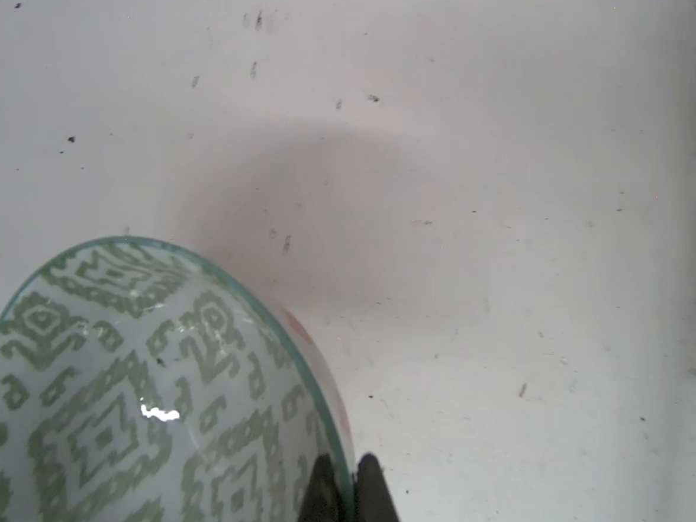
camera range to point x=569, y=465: 22.3 cm
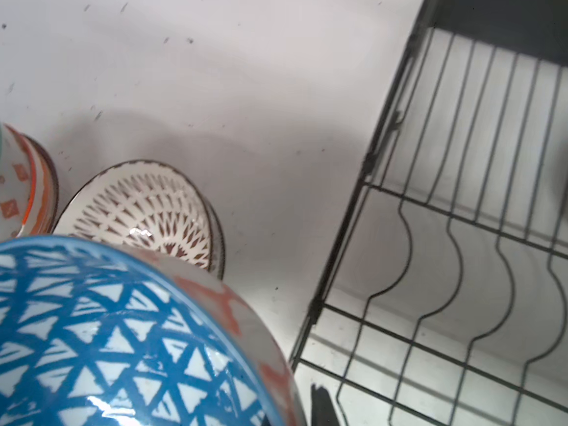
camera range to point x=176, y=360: 12.1 cm
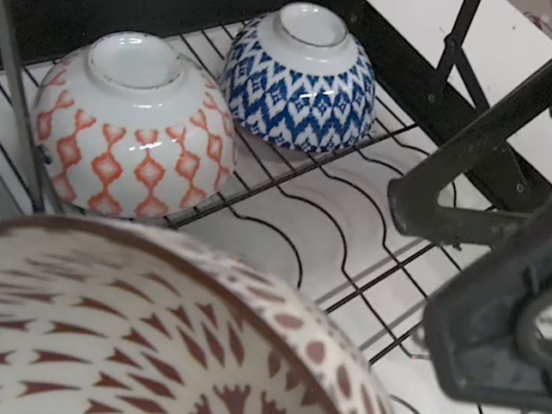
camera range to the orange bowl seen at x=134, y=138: 34.0 cm
